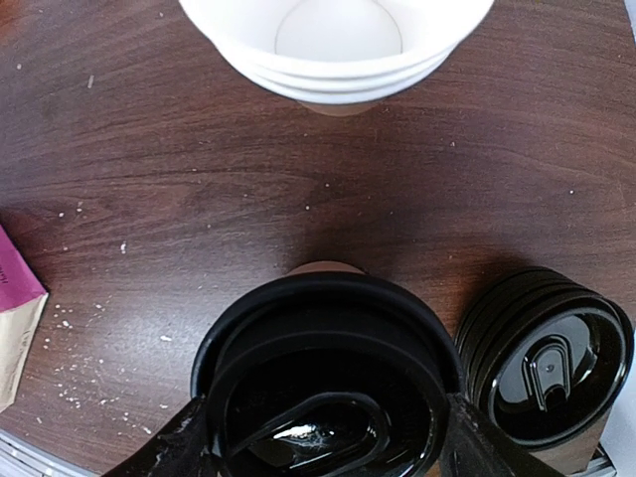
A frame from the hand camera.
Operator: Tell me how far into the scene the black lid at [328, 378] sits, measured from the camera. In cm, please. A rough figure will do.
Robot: 9
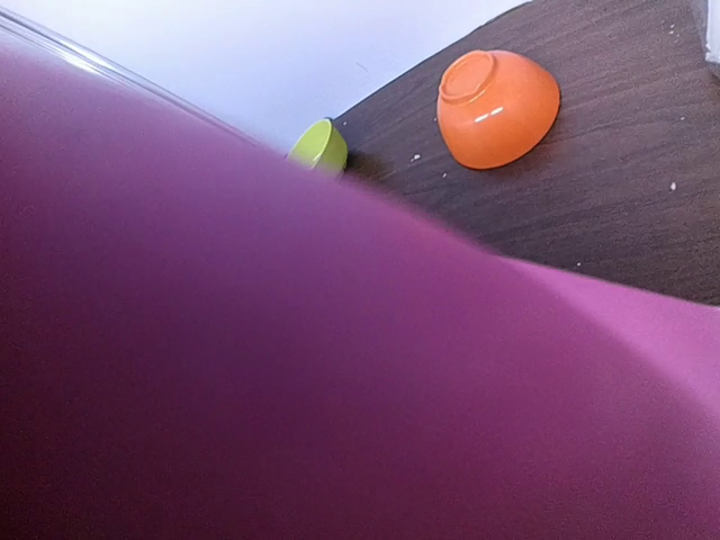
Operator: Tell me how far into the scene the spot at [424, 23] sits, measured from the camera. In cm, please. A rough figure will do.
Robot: 41
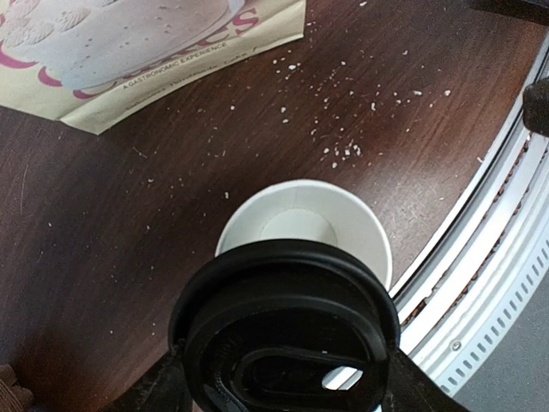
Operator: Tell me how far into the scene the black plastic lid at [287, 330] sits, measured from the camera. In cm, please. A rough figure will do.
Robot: 9
